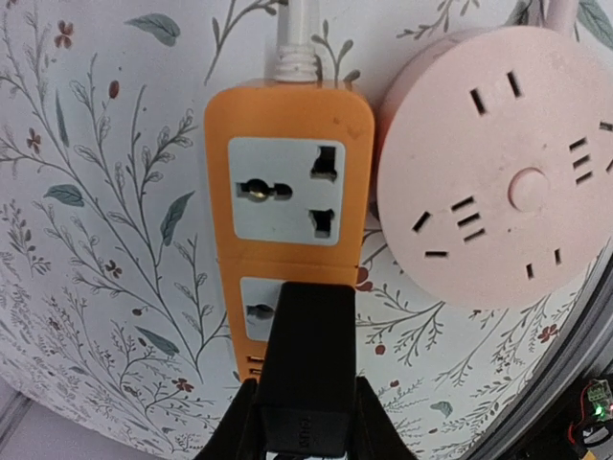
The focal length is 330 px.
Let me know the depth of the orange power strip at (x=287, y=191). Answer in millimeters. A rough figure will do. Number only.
96
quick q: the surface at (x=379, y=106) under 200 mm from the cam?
Yes.
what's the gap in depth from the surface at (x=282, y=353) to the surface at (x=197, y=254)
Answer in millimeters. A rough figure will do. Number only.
64
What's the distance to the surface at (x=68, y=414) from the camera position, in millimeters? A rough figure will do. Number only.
347
